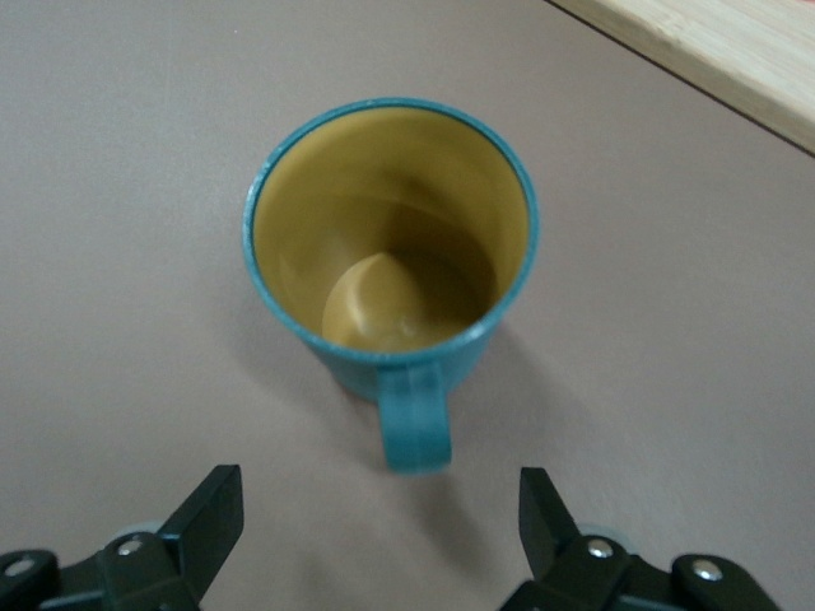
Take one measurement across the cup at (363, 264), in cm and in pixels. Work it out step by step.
Real size ≈ 7.7 cm
Edges: (243, 213), (500, 322)
Size in the image = sqrt((500 - 243)^2 + (322 - 213)^2) = 279 px
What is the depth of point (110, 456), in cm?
20.7
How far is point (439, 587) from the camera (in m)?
0.19
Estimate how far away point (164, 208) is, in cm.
25.0
